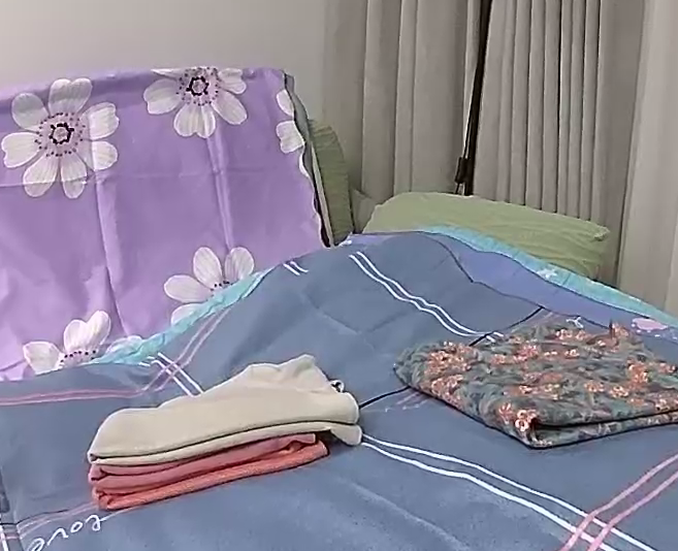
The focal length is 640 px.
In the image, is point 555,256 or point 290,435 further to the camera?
point 555,256

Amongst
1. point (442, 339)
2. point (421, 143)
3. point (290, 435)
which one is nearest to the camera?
point (290, 435)

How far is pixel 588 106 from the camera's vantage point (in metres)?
1.113

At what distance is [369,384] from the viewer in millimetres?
707

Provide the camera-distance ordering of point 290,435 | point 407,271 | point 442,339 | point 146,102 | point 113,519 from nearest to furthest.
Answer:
point 113,519 → point 290,435 → point 442,339 → point 407,271 → point 146,102

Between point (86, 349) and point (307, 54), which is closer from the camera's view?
point (86, 349)

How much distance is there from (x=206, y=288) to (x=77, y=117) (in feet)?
1.453

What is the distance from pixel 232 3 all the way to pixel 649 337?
1.300m

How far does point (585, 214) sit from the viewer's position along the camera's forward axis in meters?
1.157

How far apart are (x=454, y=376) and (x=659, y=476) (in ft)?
0.842

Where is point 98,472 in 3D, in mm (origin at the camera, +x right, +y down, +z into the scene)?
(-189, 137, 444)

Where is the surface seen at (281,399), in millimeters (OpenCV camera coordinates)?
(-50, 101, 526)

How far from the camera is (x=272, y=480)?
46.4 centimetres

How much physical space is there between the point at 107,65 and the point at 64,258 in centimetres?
48.5

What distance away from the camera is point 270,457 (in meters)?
0.483

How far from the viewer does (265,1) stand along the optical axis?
156.8 cm

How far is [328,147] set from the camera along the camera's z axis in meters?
1.515

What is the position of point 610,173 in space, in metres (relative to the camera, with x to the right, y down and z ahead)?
(0.502, -0.208, 1.125)

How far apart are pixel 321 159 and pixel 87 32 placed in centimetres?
63.7

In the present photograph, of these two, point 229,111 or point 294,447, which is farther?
point 229,111

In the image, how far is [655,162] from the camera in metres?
1.068

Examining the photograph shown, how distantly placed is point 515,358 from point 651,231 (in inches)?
24.64

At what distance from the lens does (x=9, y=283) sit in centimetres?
101.8
